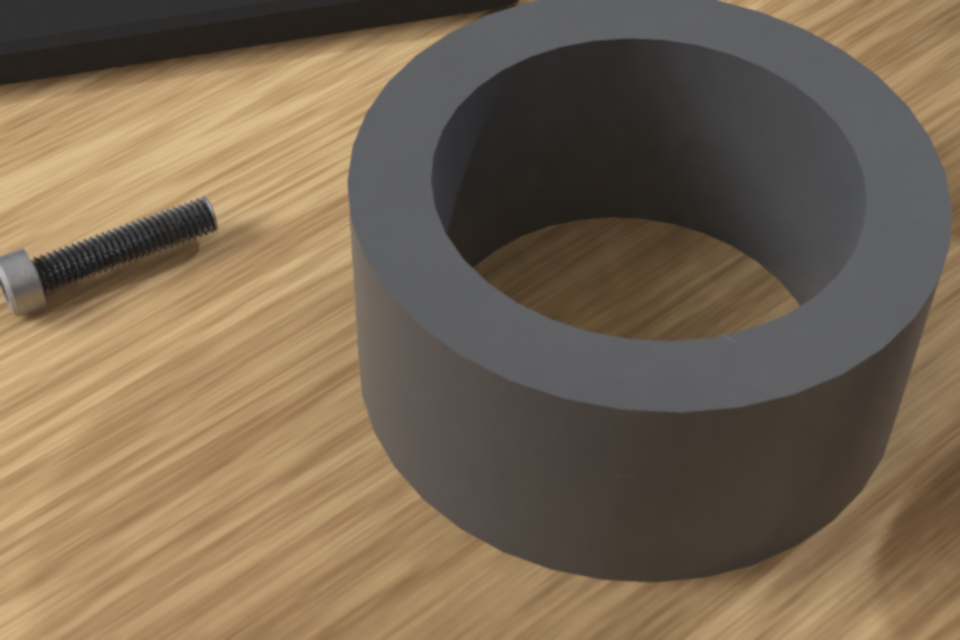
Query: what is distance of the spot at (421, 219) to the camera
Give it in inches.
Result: About 11.5 inches.
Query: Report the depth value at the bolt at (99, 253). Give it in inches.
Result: About 13.4 inches.
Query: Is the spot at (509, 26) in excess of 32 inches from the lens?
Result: Nope.
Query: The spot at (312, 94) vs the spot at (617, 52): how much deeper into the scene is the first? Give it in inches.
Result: About 2.3 inches.
